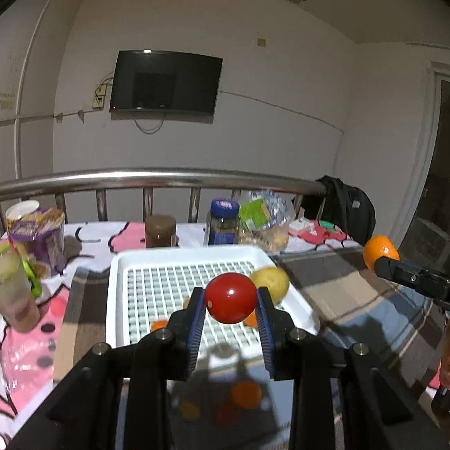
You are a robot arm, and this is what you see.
If this photo were rotated 90 degrees clockwise, would the red tomato at <231, 294> end up below or above the brown-lidded jar at <160, 227>?
below
Would a robot that believes the red tomato at <231, 294> is further left than the brown-lidded jar at <160, 227> in this view be mistaken?
yes
A rangefinder aimed at the red tomato at <231, 294> accidentally measured the brown-lidded jar at <160, 227> instead. Is the resulting reading for the red tomato at <231, 294> too high or too low?
too high
